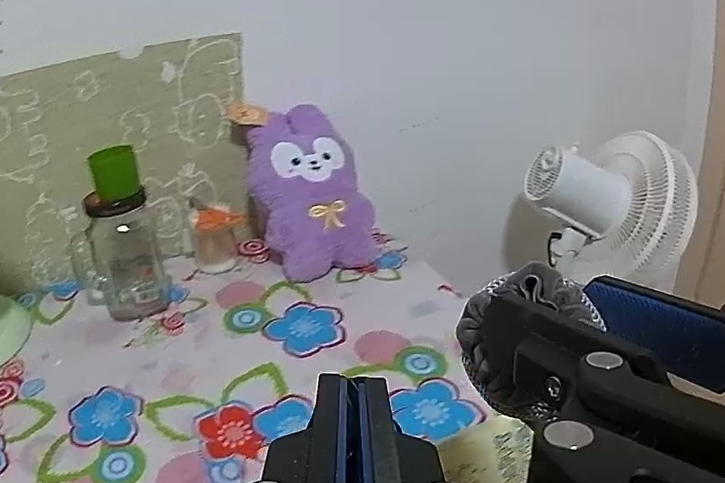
the purple plush rabbit seen at [302, 176] vs the white fan seen at [624, 203], which is further away -> The white fan.
Would a 5 centimetres slot accommodate the purple plush rabbit seen at [302, 176] widthwise? -> No.
How far is the white fan seen at [624, 203] to the purple plush rabbit seen at [302, 176]? -> Roughly 49.6 centimetres.
